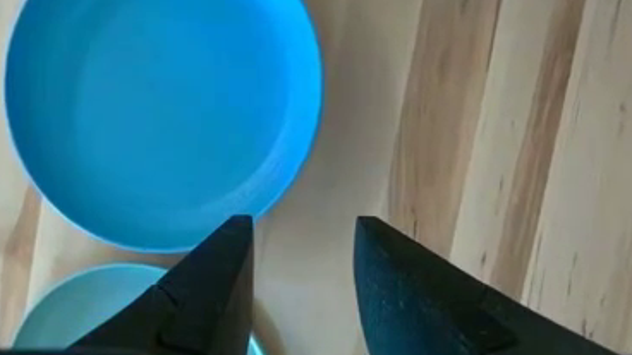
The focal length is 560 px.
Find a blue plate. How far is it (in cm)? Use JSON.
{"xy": [162, 78], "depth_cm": 35.6}
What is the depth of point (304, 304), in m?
0.35
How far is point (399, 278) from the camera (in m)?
0.08
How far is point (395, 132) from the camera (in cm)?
33.4
